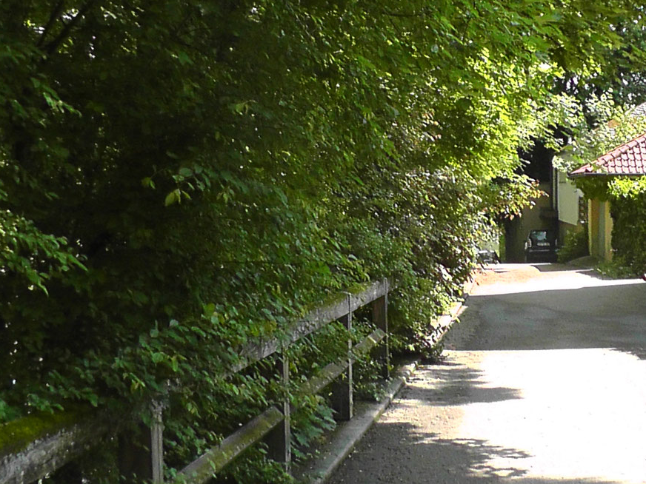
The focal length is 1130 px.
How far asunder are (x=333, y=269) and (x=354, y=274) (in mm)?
1657

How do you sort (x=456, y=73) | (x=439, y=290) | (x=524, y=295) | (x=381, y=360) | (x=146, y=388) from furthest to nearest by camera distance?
(x=524, y=295) > (x=439, y=290) > (x=381, y=360) > (x=456, y=73) > (x=146, y=388)

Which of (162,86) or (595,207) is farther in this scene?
(595,207)

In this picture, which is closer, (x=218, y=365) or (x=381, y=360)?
(x=218, y=365)

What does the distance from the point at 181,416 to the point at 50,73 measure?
151 centimetres

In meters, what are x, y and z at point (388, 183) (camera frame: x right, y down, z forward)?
(0.65, -0.57, 11.11)

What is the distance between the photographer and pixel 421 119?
952 centimetres

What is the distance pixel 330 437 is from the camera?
878 cm

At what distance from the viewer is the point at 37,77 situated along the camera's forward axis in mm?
4000

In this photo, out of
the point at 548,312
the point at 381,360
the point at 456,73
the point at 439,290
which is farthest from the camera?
the point at 548,312

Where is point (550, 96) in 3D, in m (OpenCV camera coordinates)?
(1.96, -1.25, 9.54)

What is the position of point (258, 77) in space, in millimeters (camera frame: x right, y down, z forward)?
(-248, -642, 4437)

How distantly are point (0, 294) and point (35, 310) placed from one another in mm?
170

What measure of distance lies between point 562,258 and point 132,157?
42.0m

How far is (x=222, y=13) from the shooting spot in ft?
14.0

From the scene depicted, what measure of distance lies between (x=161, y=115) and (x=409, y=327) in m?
9.00

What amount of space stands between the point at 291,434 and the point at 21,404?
149 inches

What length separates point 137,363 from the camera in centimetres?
425

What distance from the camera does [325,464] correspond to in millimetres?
7822

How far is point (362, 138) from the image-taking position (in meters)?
4.98

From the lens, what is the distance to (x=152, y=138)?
441 cm

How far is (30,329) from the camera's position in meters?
4.11

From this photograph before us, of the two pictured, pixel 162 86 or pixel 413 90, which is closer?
pixel 162 86
